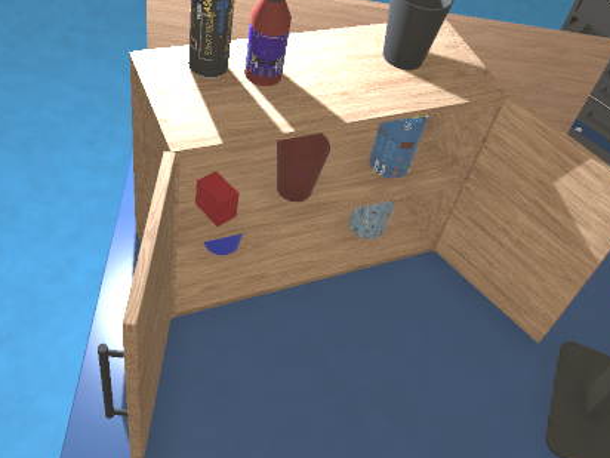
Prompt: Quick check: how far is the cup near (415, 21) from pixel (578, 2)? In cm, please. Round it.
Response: Approx. 156 cm

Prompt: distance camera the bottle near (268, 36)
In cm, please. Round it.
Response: Approx. 91 cm

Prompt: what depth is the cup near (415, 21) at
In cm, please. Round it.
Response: Approx. 97 cm

